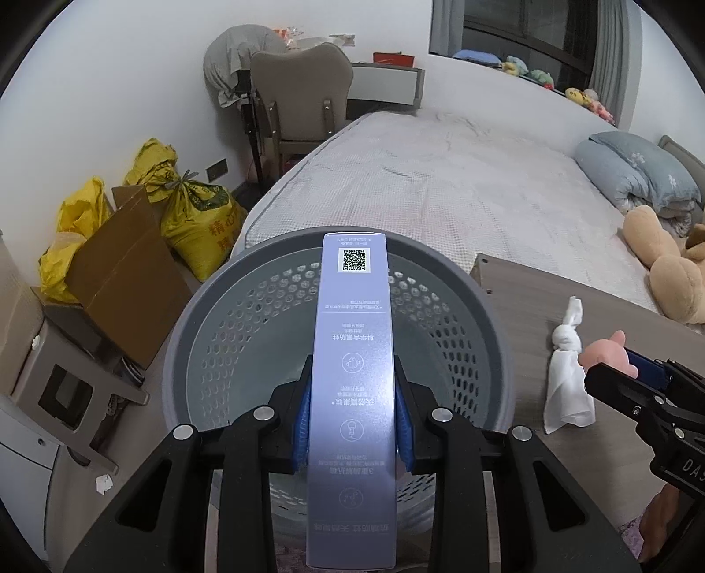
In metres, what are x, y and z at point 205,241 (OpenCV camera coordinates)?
(-0.637, -0.232, 1.026)

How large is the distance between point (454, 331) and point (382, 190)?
0.42 meters

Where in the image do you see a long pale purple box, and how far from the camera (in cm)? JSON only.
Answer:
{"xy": [352, 352], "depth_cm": 10.4}

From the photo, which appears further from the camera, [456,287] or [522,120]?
[522,120]

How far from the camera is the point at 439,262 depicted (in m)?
0.23

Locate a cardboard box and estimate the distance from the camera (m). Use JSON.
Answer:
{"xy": [123, 273], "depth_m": 0.620}

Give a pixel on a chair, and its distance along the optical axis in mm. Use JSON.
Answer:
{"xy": [299, 102], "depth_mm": 944}

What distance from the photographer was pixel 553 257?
1.488 ft

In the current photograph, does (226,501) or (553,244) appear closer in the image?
(226,501)

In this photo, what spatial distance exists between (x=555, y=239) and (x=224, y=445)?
696 millimetres

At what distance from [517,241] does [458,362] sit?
38.3 centimetres

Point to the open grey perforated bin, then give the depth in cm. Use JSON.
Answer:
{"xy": [229, 318], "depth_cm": 24.1}

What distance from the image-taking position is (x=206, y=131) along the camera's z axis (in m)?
1.07

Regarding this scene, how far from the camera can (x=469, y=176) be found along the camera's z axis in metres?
0.66

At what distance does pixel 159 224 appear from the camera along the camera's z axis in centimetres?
96.6

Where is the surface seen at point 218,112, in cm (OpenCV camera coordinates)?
(-73.0, -99.5, 108.9)

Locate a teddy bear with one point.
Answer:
(669,273)

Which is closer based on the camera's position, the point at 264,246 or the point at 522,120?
the point at 264,246

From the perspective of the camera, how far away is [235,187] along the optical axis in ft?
4.87

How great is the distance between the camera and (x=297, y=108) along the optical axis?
3.186ft

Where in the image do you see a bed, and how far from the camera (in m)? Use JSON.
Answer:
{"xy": [463, 176], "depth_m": 0.657}

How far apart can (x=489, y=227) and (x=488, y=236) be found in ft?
0.12

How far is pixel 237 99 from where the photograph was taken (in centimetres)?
96.7
